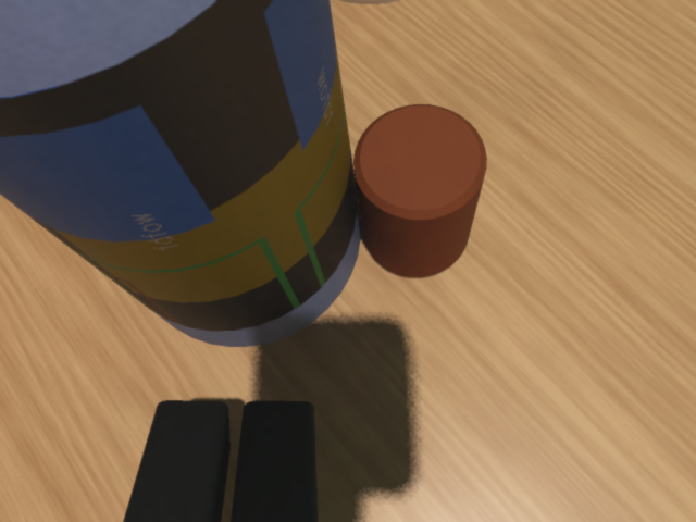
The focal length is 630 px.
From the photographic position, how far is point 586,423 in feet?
0.436

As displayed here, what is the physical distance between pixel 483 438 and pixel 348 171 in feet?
0.207

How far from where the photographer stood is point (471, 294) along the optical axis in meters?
0.145

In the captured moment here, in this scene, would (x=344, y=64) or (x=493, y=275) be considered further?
(x=344, y=64)

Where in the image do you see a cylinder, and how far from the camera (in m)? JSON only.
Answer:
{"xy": [419, 187], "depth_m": 0.117}

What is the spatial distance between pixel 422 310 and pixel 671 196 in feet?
0.210

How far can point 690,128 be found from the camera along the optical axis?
6.11 inches

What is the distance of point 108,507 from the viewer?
0.134 meters

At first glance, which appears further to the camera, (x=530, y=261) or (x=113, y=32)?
(x=530, y=261)

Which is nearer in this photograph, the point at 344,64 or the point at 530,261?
the point at 530,261

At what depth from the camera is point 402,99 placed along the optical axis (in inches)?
6.49

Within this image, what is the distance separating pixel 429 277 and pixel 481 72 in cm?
5.9

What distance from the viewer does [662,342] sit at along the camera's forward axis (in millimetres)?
138

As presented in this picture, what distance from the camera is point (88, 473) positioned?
5.38 inches

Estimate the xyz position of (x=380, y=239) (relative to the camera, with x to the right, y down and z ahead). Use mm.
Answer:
(7, -4, 132)

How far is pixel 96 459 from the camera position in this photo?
13.8cm

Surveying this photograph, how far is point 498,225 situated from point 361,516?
0.072 meters

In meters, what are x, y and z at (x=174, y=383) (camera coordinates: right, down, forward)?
(-0.040, 0.028, 0.142)
